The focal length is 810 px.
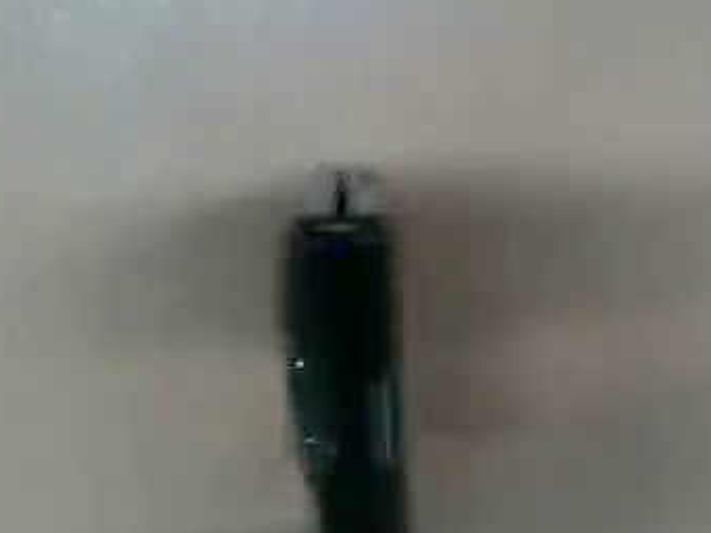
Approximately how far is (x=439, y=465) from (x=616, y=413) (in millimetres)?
43

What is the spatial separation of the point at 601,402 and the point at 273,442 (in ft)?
0.25

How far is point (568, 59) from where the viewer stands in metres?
0.16

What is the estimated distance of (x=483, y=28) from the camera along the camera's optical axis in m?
0.16

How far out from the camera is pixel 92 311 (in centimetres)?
17.4

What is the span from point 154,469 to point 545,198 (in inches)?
4.12

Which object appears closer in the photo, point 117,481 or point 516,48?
point 516,48

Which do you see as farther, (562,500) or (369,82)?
(562,500)

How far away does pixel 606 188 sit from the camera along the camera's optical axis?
167mm

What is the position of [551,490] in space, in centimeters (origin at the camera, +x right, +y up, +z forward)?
(4.7, -5.3, 18.3)

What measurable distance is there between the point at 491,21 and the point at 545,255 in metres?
0.05

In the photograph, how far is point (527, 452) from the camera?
7.12 inches

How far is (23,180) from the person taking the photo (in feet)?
0.55

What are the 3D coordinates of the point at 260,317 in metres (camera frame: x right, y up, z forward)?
(-0.020, -0.011, 0.174)

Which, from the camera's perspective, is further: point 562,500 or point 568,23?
point 562,500

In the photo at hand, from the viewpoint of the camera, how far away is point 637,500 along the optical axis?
7.24 inches

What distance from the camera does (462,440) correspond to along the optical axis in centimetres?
18.0
